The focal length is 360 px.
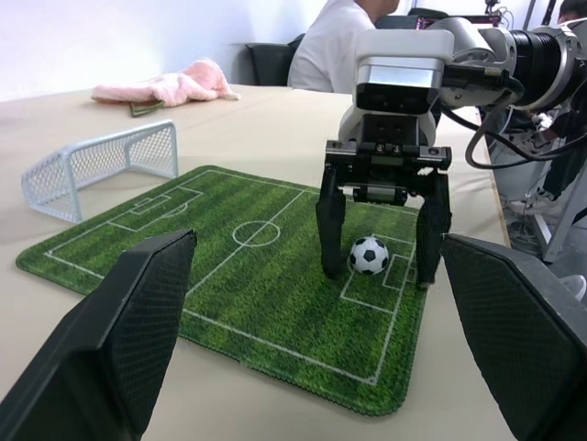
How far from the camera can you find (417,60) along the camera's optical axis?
188 mm

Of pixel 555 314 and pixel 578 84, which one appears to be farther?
pixel 578 84

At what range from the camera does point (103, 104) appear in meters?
0.65

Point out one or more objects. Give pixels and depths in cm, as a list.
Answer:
- ball [369, 254]: 21.6 cm

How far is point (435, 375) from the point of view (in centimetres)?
15.1

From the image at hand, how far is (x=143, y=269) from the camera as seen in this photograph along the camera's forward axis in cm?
7.0

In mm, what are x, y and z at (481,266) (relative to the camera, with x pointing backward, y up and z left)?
(-82, -10, -43)

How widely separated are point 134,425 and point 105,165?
0.35 metres

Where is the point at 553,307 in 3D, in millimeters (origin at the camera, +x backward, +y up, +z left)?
(-61, -15, -45)

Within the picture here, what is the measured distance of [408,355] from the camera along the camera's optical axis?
159 mm

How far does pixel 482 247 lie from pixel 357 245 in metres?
0.14

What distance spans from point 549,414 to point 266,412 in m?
0.10

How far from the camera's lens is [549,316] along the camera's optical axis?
61 mm

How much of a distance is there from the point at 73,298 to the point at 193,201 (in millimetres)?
128

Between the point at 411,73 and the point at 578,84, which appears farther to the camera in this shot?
the point at 578,84

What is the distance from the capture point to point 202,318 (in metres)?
0.18

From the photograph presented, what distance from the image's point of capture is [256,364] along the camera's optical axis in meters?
0.15

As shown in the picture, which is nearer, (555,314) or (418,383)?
(555,314)
